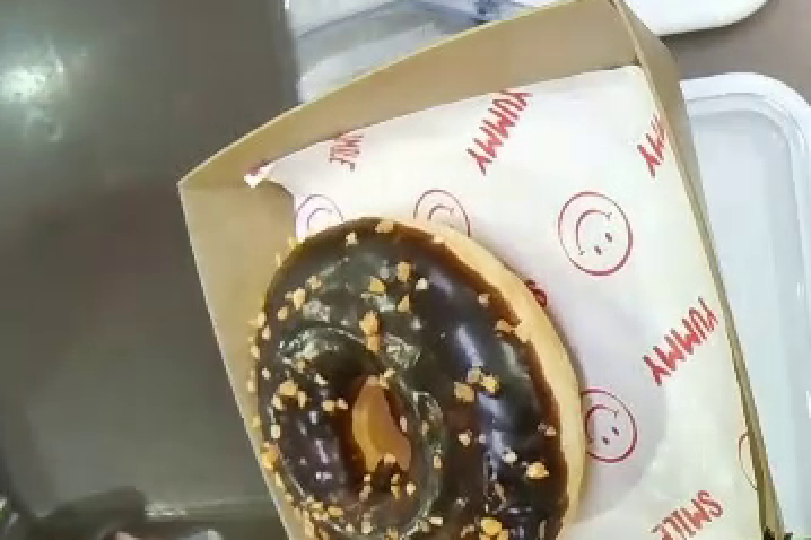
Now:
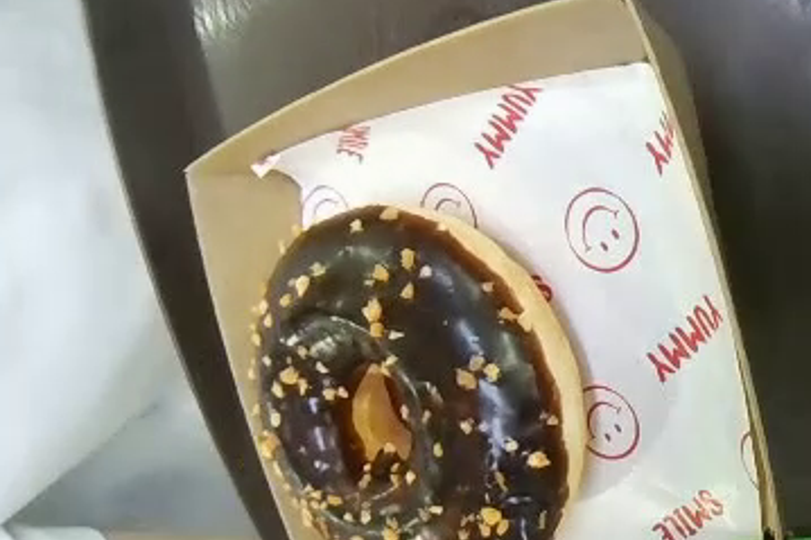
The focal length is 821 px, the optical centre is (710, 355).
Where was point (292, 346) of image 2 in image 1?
moved
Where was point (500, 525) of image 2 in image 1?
moved
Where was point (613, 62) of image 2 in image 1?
moved
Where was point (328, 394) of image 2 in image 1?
moved
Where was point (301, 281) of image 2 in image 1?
moved
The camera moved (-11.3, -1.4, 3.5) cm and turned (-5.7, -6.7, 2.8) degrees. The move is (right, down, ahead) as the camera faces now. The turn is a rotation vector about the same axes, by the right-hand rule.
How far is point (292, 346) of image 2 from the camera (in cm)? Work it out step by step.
In image 1: it moved, so can't triangulate
Depth ~ 16.7 cm
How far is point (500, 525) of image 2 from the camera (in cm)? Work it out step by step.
In image 1: it moved, so can't triangulate
Depth ~ 16.6 cm
